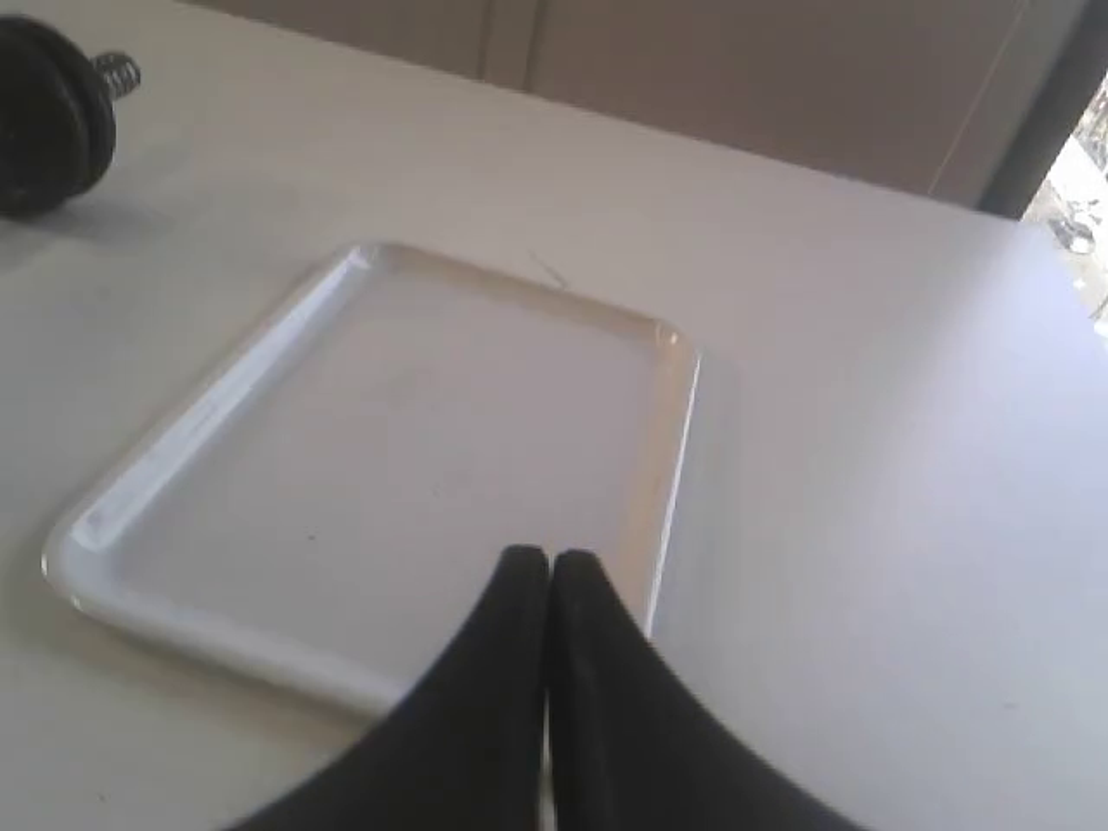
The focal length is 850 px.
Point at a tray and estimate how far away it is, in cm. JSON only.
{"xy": [433, 411], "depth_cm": 39.5}
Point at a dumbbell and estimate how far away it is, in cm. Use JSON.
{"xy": [59, 94], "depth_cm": 42.4}
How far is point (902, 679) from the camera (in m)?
0.318
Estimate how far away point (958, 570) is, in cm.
36.8
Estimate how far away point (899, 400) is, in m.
0.465
